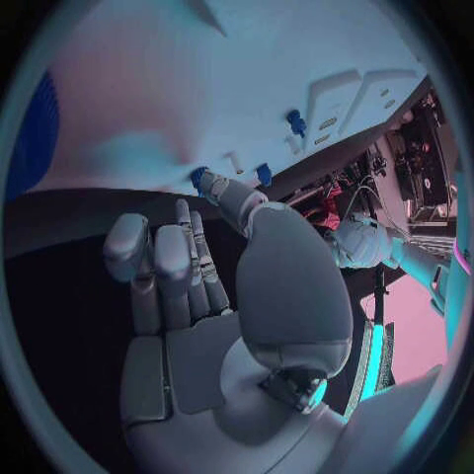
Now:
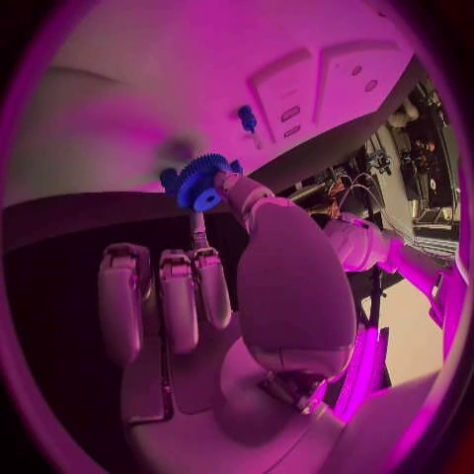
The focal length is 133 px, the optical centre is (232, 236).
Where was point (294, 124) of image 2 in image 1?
[325, 133]
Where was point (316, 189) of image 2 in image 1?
[314, 192]
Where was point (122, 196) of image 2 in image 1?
[142, 196]
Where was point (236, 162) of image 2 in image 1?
[266, 165]
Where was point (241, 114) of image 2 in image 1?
[290, 118]
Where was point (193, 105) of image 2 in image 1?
[259, 97]
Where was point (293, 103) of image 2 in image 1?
[333, 114]
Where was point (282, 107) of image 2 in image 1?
[325, 117]
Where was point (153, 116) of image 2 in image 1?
[217, 96]
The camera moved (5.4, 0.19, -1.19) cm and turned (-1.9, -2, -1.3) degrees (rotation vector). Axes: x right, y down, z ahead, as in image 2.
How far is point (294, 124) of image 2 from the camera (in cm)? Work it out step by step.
In image 1: (325, 133)
Lens distortion: too large to triangulate
Depth ≈ 13.7 cm
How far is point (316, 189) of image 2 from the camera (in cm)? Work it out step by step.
In image 1: (314, 192)
Lens distortion: too large to triangulate
Depth ≈ 128.1 cm
